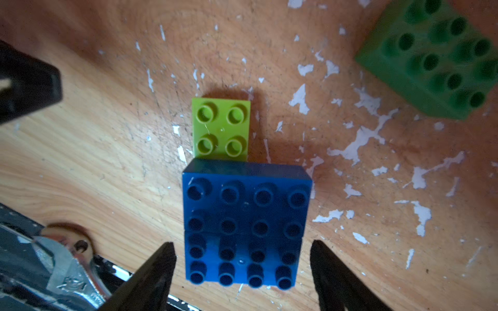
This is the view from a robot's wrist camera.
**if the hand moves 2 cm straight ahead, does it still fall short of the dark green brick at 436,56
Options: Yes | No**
Yes

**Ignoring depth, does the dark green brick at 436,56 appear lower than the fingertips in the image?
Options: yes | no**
no

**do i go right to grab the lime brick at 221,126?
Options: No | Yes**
No

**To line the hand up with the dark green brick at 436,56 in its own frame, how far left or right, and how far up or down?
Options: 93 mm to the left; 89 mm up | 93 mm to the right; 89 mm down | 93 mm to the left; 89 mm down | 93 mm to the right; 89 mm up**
93 mm to the right; 89 mm up

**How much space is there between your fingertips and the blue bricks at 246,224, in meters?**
0.014 m

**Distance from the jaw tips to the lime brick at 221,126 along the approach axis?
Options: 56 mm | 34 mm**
34 mm

